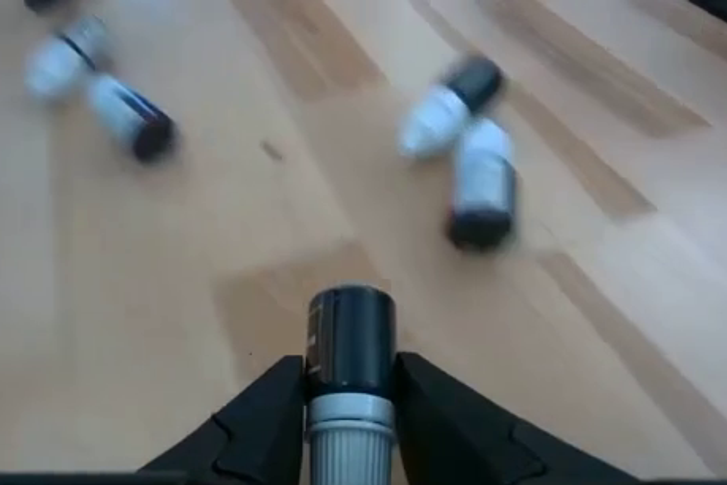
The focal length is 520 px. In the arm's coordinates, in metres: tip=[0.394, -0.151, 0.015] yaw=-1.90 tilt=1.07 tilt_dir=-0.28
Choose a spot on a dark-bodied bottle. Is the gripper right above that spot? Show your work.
Dark-bodied bottle: at (352, 341)
Going straight down, the gripper lands at: (353, 379)
Gap right in the image ≈ 0.000 m
Gap up in the image ≈ 0.000 m
Image right, in the arm's axes = (cos(yaw), sin(yaw)) = (cos(-1.90), sin(-1.90)) = (-0.323, -0.946)
Image up, in the arm's axes = (-sin(yaw), cos(yaw)) = (0.946, -0.323)
Move = gap right × image right + gap up × image up = 0.000 × (-0.323, -0.946) + 0.000 × (0.946, -0.323) = (0.000, 0.000) m
Goal = tip + move = (0.394, -0.151) + (0.000, 0.000) = (0.394, -0.151) m
Length of the move = √(0.000² + 0.000²) = 0.000 m
Lined up (within 0.02 m)? 0.000 < 0.02, so yes
